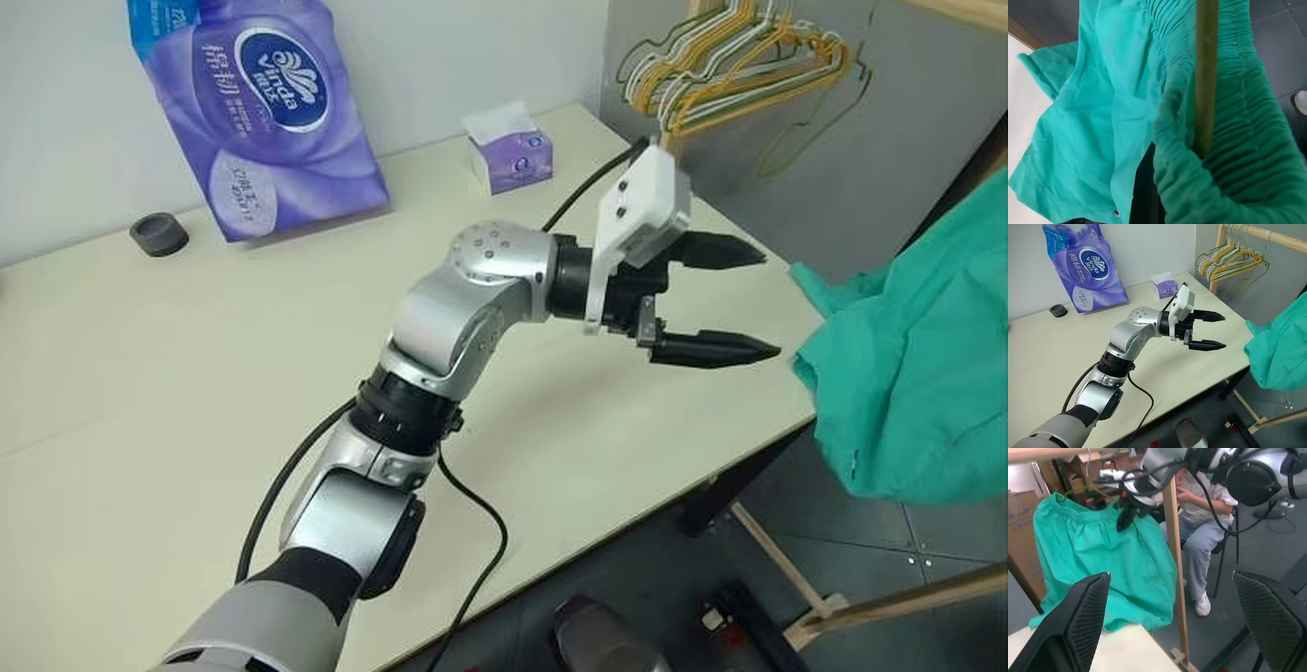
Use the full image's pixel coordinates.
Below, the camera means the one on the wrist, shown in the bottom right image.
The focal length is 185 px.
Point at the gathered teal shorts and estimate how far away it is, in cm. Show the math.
Pixel: (1096, 564)
Edge pixels: (1039, 560), (1176, 567)
Span in the image = √((1176 − 1039)² + (567 − 560)²) = 137 px
Real span ≈ 30.3 cm
Depth = focal length × real span ÷ span in the image = 185 × 30.3 ÷ 137 = 40.9 cm
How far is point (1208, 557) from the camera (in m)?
1.087
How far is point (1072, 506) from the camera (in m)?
0.417
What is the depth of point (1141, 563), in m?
0.405
